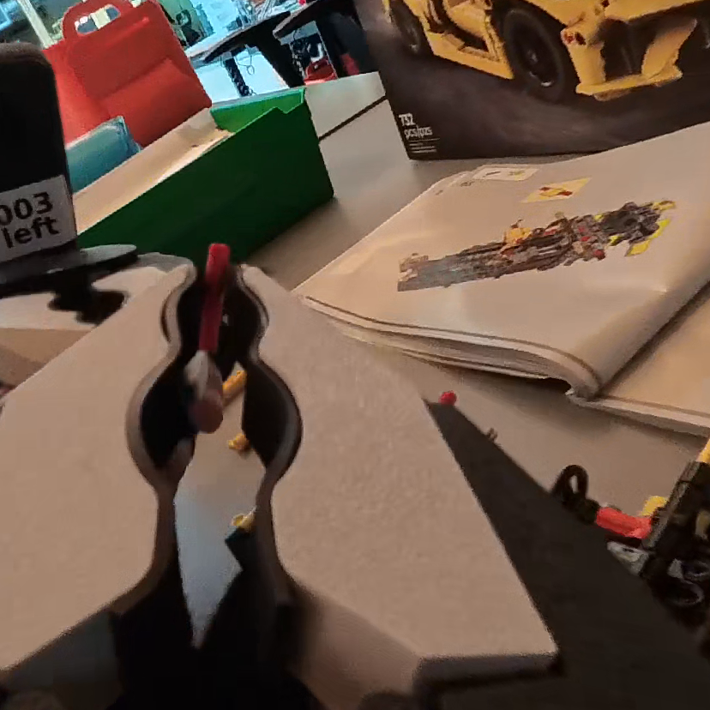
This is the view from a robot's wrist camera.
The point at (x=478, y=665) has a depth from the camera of 6.8 centimeters.
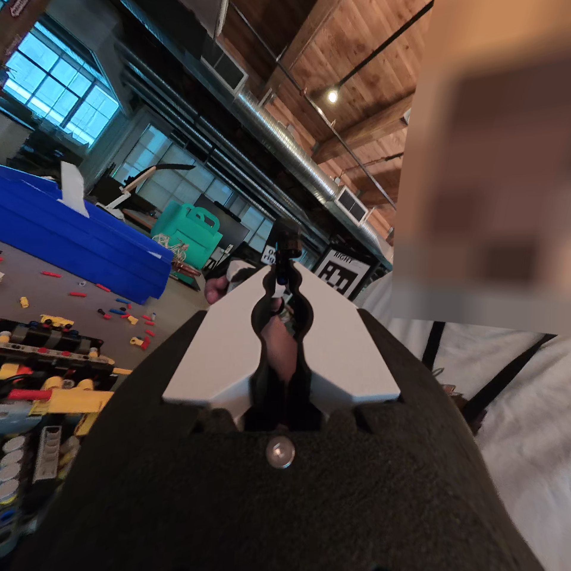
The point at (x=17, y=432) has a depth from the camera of 14.7 centimeters.
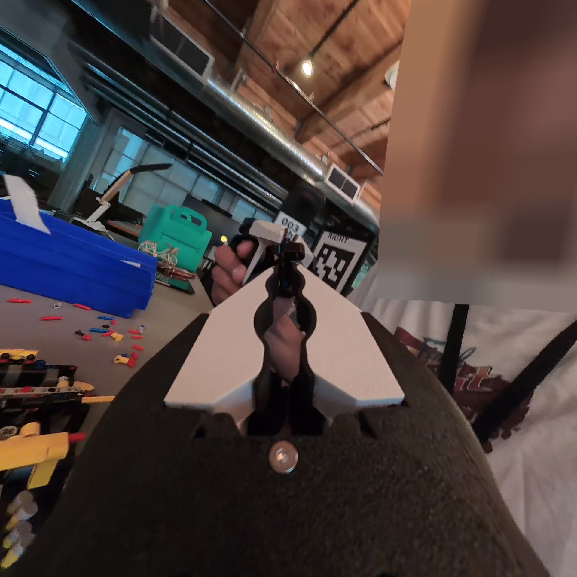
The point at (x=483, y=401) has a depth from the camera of 23.5 centimeters.
